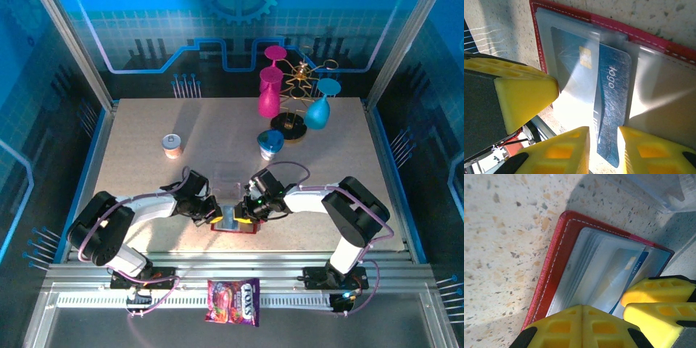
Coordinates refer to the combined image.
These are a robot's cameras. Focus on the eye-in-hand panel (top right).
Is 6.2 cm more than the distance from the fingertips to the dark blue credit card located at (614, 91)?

yes

